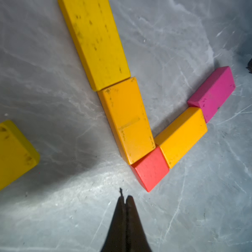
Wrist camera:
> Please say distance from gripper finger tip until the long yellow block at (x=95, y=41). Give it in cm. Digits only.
10.3
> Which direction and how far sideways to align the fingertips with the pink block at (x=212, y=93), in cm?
right by 9.3
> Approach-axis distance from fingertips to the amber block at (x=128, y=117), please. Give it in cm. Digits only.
3.8
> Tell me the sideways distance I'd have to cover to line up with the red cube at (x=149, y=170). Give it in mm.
right by 21
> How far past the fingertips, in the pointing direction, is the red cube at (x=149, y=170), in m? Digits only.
0.034
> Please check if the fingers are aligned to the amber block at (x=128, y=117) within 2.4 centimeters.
No.
